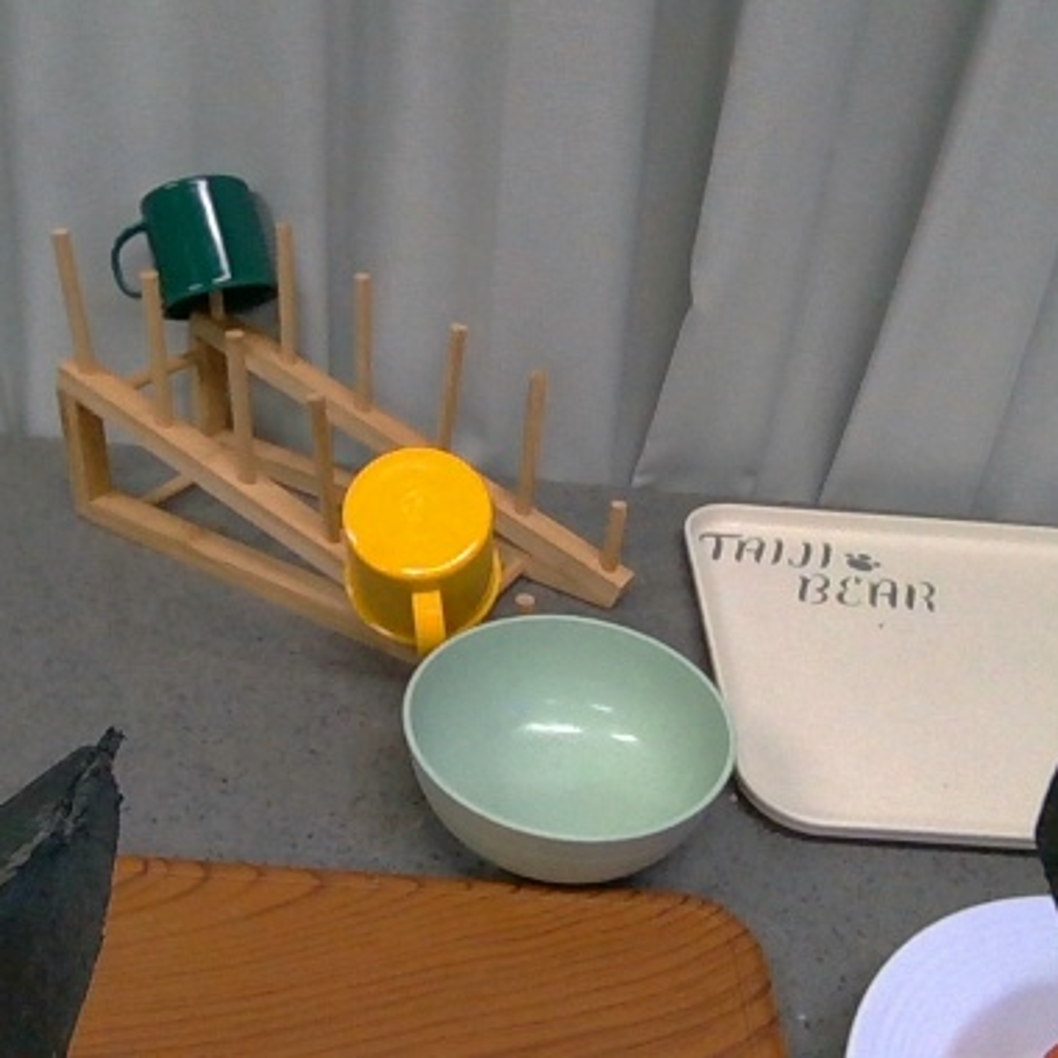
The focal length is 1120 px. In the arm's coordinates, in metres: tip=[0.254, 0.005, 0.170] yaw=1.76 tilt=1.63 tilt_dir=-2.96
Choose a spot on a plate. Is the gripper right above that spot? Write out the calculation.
Plate: pixel (953, 1028)
Where the gripper would land: below the image
Offset right in the image ≈ 0.168 m
Offset up in the image ≈ 0.191 m
Image right, in the arm's axes = (cos(yaw), sin(yaw)) = (cos(1.76), sin(1.76)) = (-0.188, 0.982)
Image up, in the arm's axes = (-sin(yaw), cos(yaw)) = (-0.982, -0.188)
Move = offset right × image right + offset up × image up = 0.168 × (-0.188, 0.982) + 0.191 × (-0.982, -0.188) = (-0.219, 0.129) m
Goal = tip + move = (0.254, 0.005) + (-0.219, 0.129) = (0.035, 0.134) m
Length of the move = √((-0.219)² + 0.129²) = 0.254 m
Lined up (within 0.02 m)? 0.254 ≥ 0.02, so no
